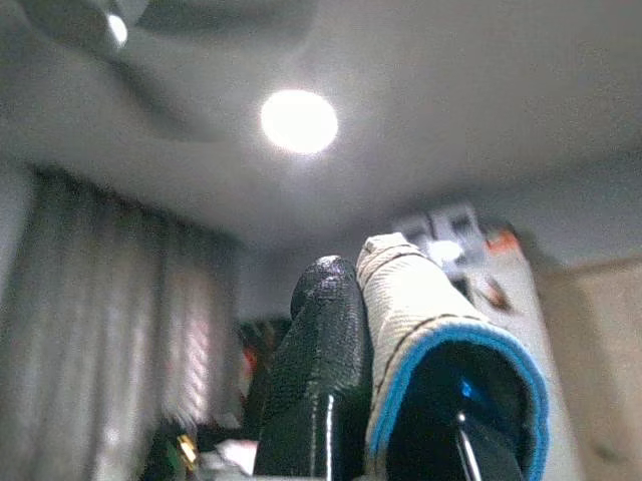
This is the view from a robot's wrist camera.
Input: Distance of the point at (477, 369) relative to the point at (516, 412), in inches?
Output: 0.3 in
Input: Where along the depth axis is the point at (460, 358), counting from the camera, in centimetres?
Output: 6.0 cm
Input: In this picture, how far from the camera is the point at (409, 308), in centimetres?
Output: 6.3 cm
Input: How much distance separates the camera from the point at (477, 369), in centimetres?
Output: 6.0 cm
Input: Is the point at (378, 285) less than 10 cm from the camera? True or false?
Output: true
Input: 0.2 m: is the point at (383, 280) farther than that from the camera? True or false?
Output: false
